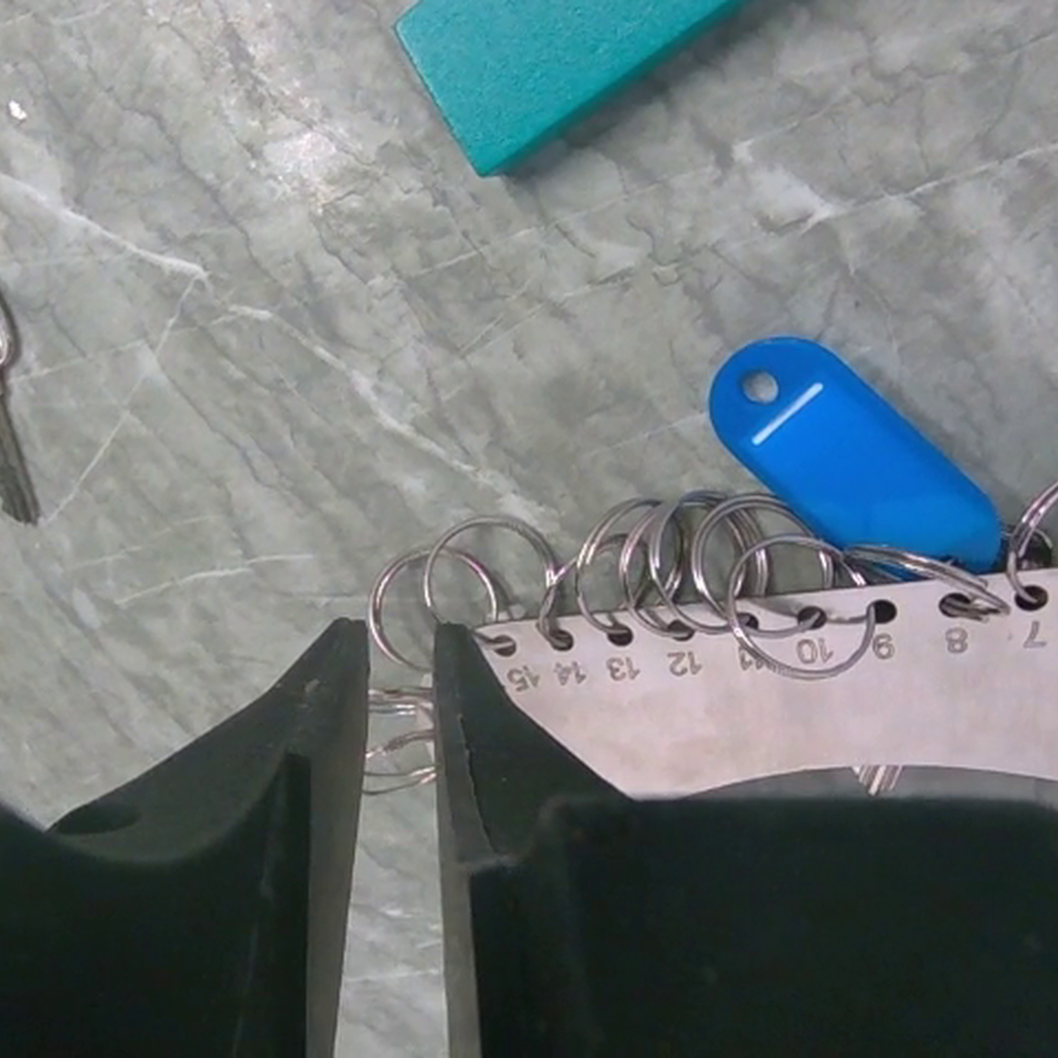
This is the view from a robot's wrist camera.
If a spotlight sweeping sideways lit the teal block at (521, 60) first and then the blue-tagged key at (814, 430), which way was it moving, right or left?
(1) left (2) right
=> 2
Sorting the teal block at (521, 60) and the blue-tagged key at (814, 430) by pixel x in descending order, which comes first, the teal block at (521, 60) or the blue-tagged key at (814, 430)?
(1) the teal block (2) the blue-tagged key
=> 2
